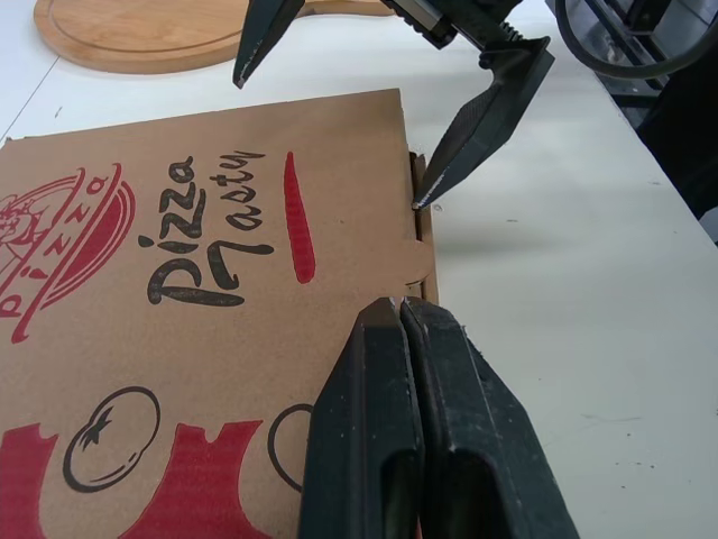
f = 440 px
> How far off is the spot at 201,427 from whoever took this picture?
9.6 cm
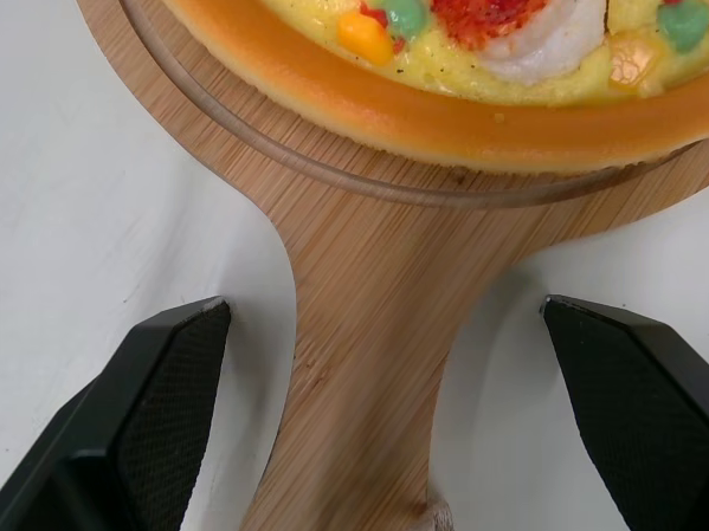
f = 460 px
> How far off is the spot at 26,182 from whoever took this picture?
10.9 cm
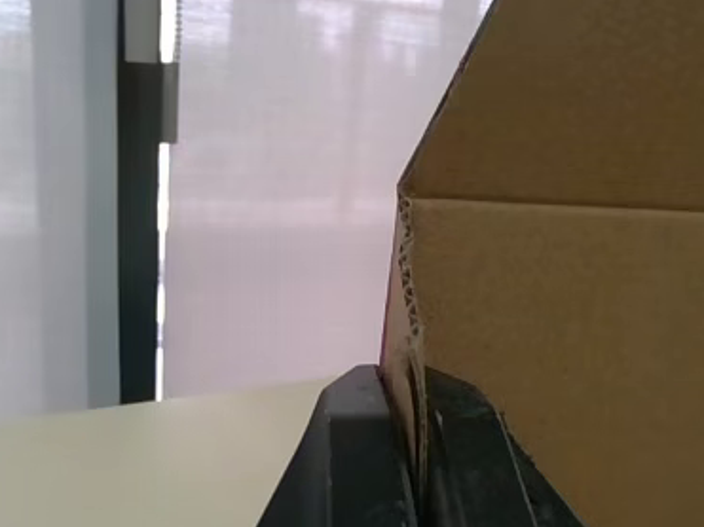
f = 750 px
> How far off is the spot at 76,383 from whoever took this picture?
72.4 cm
